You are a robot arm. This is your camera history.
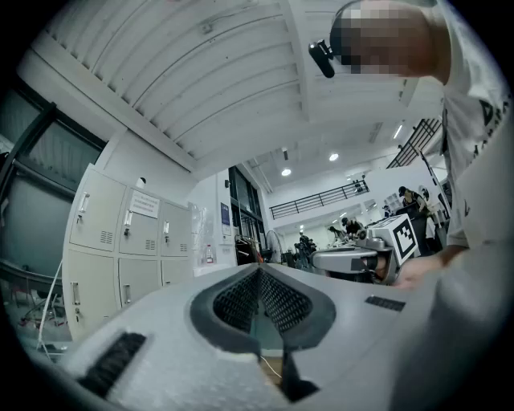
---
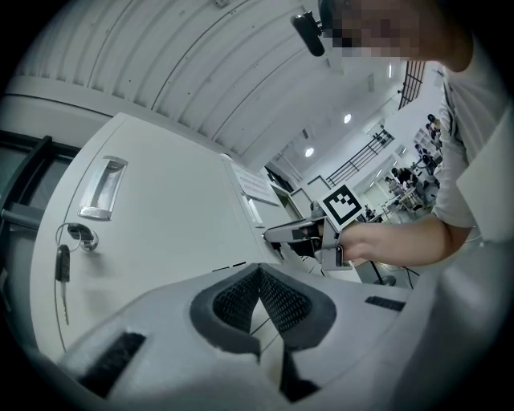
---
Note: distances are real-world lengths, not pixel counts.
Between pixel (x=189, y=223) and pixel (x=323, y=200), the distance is 0.21m.
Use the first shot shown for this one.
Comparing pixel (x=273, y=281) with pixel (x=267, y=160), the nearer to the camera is pixel (x=273, y=281).
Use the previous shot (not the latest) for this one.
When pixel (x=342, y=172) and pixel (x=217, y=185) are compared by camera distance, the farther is pixel (x=342, y=172).
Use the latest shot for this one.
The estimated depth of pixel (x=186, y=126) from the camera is 1.04m.
